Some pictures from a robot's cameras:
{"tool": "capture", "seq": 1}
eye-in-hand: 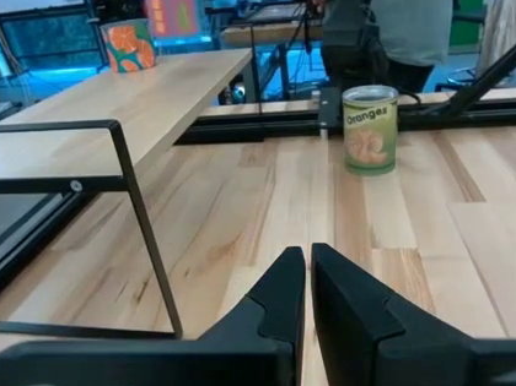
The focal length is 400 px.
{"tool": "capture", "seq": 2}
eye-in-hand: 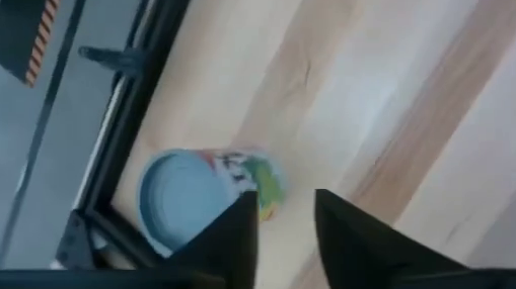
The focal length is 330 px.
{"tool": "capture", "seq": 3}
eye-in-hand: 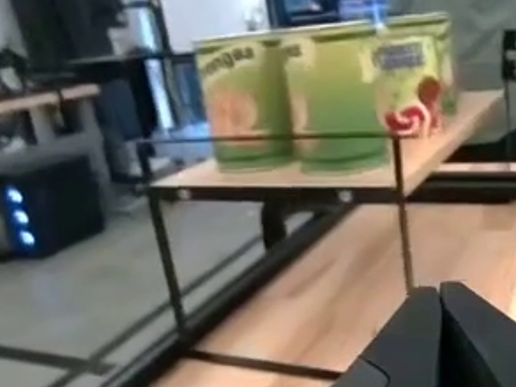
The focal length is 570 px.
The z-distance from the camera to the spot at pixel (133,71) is 170.2 inches.
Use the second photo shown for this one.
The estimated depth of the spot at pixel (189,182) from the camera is 7.2 inches.
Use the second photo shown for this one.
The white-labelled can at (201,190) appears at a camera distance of 7.1 inches.
